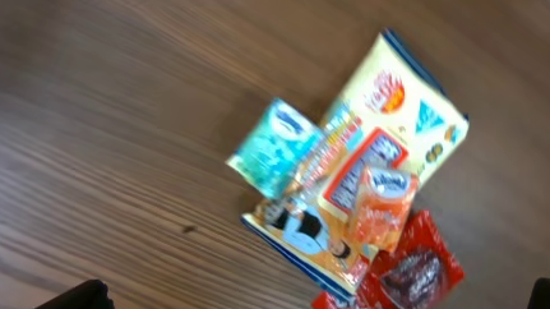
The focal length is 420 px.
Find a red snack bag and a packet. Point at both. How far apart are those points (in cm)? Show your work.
Red snack bag: at (412, 275), depth ~ 43.0 cm
Packet: at (387, 190), depth ~ 36.6 cm
Offset in the image plane ~ 10.0 cm
Depth offset = 43.0 - 36.6 = 6.4 cm
Straight-line distance = sqrt(offset in the image plane**2 + depth offset**2) = sqrt(10.0**2 + 6.4**2) = 11.9 cm
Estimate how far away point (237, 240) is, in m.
0.402
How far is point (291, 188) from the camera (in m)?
0.370
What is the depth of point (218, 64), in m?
0.355
